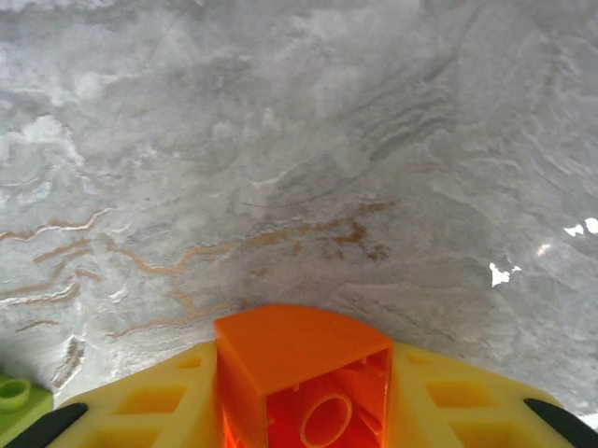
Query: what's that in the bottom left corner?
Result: It's part of a lime green toy brick with a round stud on top.
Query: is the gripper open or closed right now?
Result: It's closed around an orange-red block.
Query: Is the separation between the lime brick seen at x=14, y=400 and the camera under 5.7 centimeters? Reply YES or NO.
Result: NO.
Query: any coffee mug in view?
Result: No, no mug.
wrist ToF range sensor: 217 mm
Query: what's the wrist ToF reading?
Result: The wrist ToF sensor reads 217 mm.
